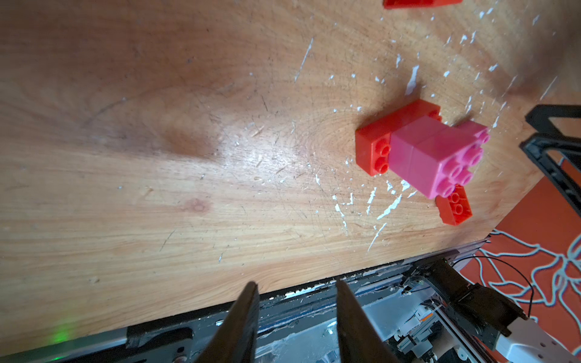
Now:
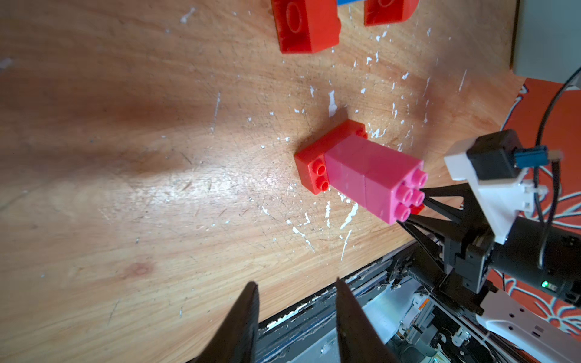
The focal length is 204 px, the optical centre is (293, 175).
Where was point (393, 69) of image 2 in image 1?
[484, 56]
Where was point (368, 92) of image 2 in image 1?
[450, 76]
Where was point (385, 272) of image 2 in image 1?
[401, 276]
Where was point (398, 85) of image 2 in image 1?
[482, 76]
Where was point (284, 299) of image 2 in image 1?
[308, 274]
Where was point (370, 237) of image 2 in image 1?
[400, 236]
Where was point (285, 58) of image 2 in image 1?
[385, 14]
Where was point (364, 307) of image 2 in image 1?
[371, 304]
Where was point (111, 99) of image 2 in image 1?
[215, 19]
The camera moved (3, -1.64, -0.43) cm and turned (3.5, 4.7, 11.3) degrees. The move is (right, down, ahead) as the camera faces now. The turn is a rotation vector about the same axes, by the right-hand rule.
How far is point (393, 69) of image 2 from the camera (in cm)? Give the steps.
In image 1: (484, 56)
Lens distortion: small, but non-square pixels can throw off triangulation
Depth by eye ≈ 19.1 cm
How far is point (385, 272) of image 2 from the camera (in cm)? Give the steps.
In image 1: (401, 276)
Lens distortion: small, but non-square pixels can throw off triangulation
Depth by eye ≈ 43.4 cm
